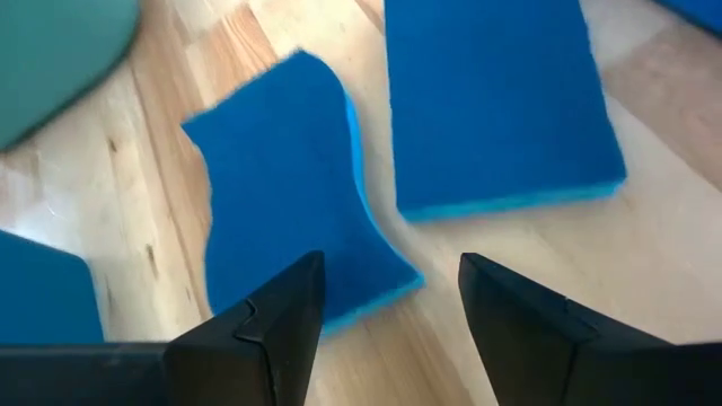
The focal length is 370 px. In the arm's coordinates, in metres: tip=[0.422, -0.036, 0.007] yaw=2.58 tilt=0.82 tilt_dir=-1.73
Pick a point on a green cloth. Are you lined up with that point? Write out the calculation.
Green cloth: pixel (65, 37)
Spot straight below the gripper: (402, 273)
Gap right in the image ≈ -0.164 m
Gap up in the image ≈ 0.129 m
Image right, in the arm's axes = (cos(yaw), sin(yaw)) = (cos(2.58), sin(2.58)) = (-0.846, 0.533)
Image up, in the arm's axes = (-sin(yaw), cos(yaw)) = (-0.533, -0.846)
Move = gap right · image right + gap up · image up = -0.164 · (-0.846, 0.533) + 0.129 · (-0.533, -0.846) = (0.070, -0.197) m
Target = tip + move = (0.422, -0.036) + (0.070, -0.197) = (0.492, -0.233) m
Length of the move = √(0.070² + (-0.197)²) = 0.209 m
Lined up (within 0.02 m)? 0.209 ≥ 0.02, so no
